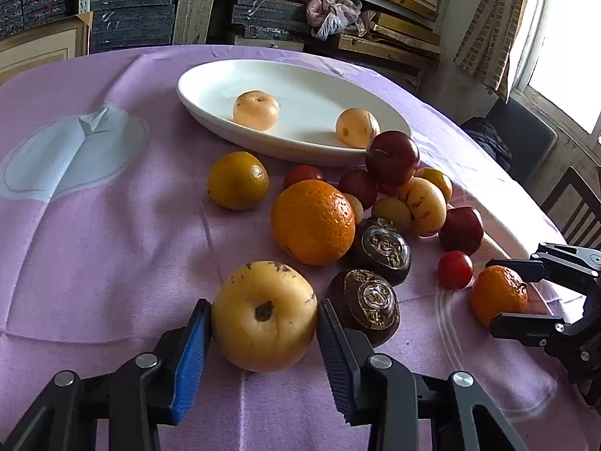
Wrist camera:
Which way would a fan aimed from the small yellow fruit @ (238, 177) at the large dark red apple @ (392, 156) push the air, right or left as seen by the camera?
Right.

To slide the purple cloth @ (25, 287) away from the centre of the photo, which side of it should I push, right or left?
Right.

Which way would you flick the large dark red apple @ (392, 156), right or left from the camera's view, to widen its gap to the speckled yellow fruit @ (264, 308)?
Right.

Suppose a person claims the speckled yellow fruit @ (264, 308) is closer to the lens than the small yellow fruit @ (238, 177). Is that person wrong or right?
Right.

